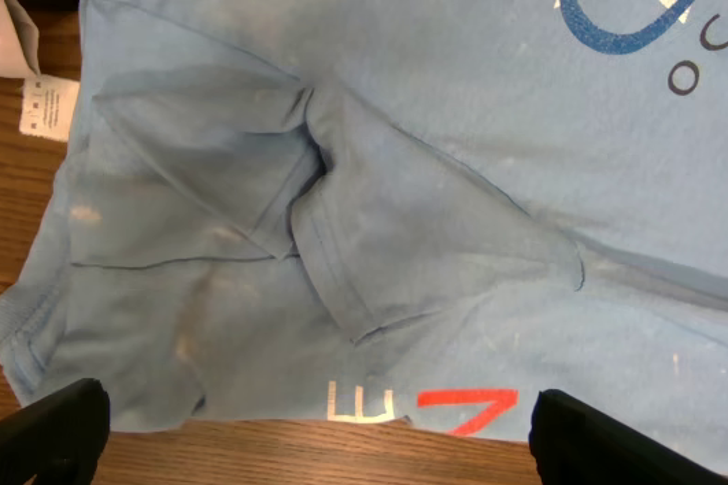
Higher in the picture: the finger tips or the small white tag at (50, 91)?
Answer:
In the picture, the small white tag at (50, 91) appears higher than the finger tips.
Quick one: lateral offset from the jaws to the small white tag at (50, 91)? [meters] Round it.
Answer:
Just about 0.12 m left.
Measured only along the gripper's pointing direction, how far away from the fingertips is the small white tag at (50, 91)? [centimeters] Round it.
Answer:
Something like 13 cm.
